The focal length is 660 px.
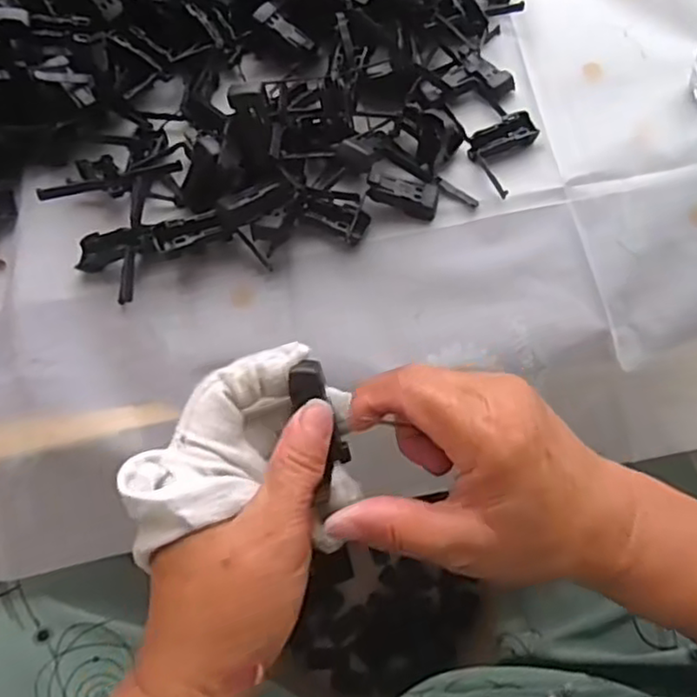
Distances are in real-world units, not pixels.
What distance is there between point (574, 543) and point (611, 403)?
0.457 ft

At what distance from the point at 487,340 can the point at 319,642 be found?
1.755ft

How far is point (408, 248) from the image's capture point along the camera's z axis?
415 millimetres

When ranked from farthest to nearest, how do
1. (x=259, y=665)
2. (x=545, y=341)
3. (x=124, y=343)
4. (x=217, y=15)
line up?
(x=217, y=15) → (x=124, y=343) → (x=545, y=341) → (x=259, y=665)

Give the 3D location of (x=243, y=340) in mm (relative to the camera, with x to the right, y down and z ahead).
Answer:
(-60, -7, 405)

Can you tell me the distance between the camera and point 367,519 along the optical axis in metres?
0.259

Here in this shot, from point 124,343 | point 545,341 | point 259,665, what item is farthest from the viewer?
point 124,343

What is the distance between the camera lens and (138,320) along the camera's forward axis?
16.50 inches

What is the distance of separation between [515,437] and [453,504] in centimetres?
3.7

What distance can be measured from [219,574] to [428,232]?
0.242 m

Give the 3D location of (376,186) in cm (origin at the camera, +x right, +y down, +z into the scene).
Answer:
(1.9, -10.3, 40.6)

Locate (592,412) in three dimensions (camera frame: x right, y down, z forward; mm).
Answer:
(143, 37, 375)

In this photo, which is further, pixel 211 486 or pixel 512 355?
pixel 512 355

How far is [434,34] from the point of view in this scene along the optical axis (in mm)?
449

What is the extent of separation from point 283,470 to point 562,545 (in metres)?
0.113

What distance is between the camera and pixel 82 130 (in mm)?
445

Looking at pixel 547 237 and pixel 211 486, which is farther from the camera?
pixel 547 237

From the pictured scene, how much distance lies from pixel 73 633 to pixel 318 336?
0.218 m

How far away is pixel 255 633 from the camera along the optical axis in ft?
0.845

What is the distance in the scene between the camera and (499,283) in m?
0.391

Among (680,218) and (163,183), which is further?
(163,183)

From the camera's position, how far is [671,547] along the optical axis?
0.871 ft

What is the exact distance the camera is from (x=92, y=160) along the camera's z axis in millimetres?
454
